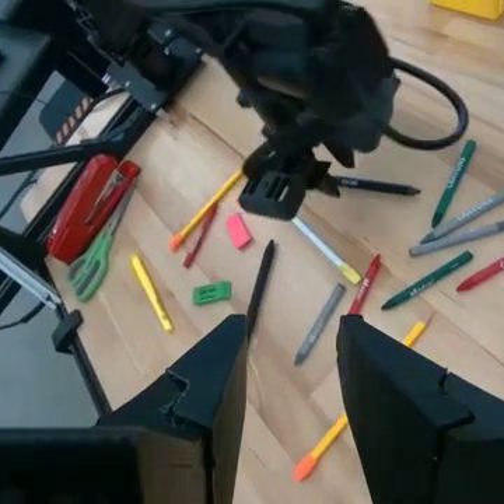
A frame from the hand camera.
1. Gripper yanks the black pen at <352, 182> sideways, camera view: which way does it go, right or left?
left
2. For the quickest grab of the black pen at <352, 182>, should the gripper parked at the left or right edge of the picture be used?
right
